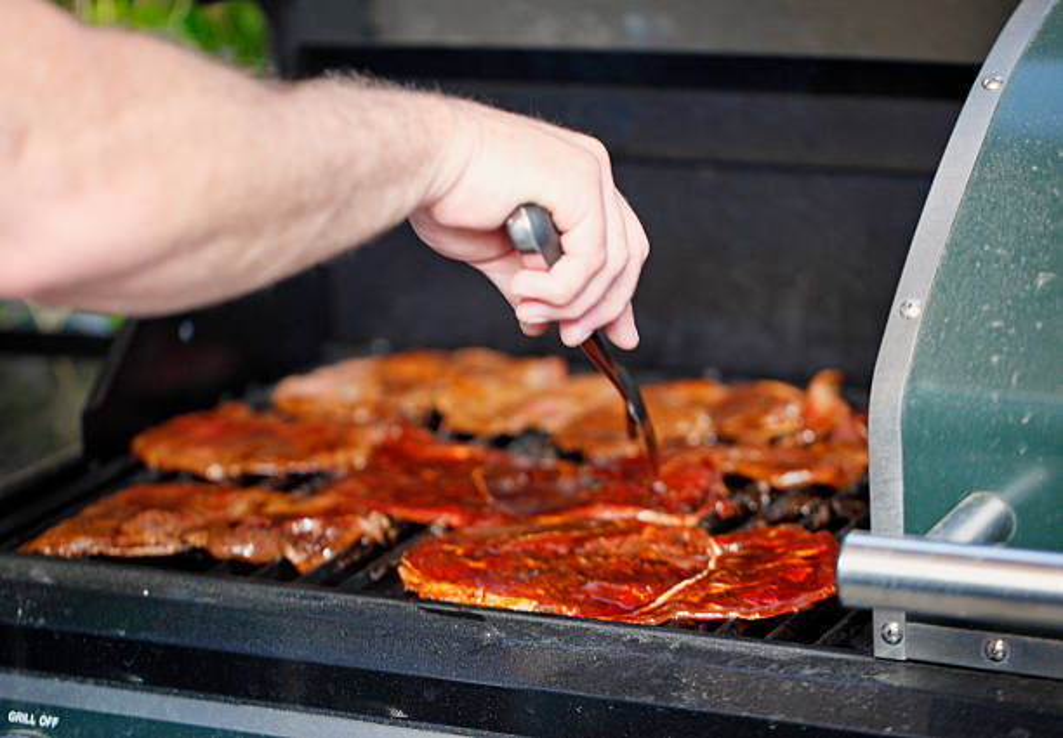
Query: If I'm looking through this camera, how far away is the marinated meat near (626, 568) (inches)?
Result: Depth: 42.6 inches.
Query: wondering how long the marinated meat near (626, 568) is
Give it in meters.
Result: It measures roughly 0.230 meters.
